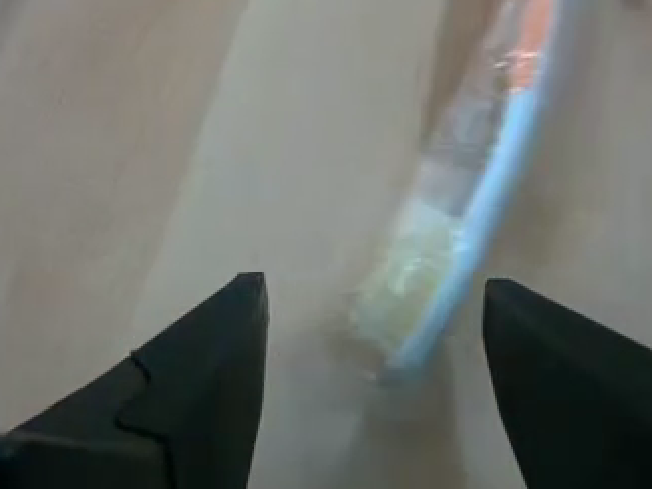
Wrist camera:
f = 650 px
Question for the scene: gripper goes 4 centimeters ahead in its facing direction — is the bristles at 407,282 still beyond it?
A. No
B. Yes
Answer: A
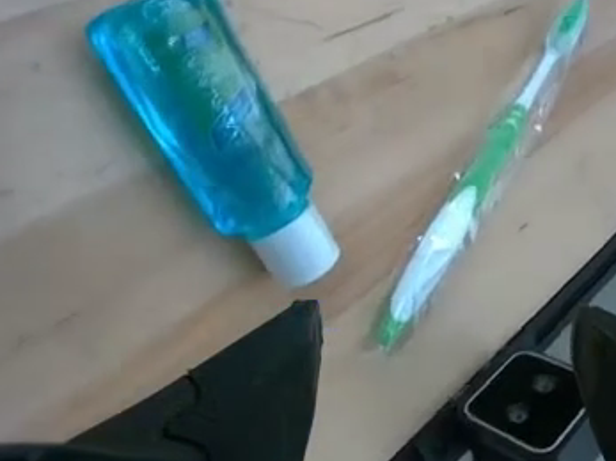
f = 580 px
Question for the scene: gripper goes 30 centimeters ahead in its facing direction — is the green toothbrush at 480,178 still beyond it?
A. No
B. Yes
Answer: A
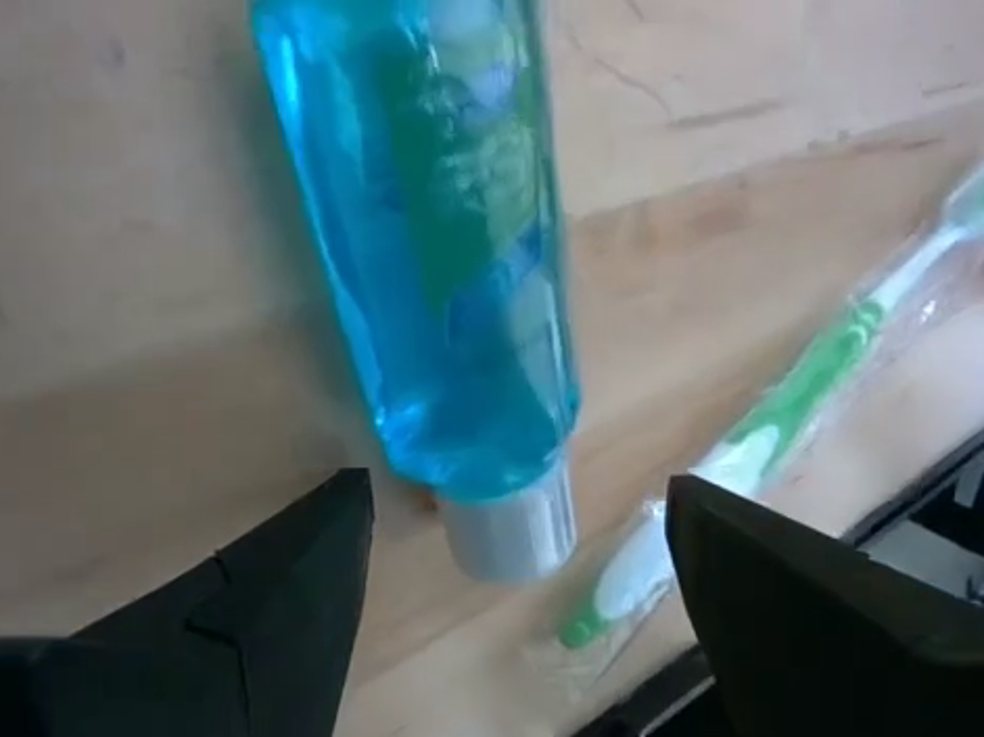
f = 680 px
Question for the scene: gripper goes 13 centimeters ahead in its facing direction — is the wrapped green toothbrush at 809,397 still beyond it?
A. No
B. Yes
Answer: A
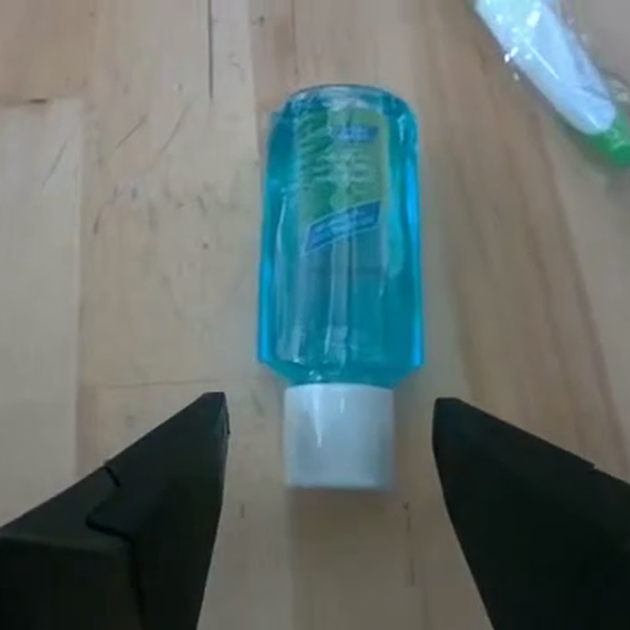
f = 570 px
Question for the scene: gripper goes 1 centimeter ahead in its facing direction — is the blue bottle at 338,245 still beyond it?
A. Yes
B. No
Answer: A
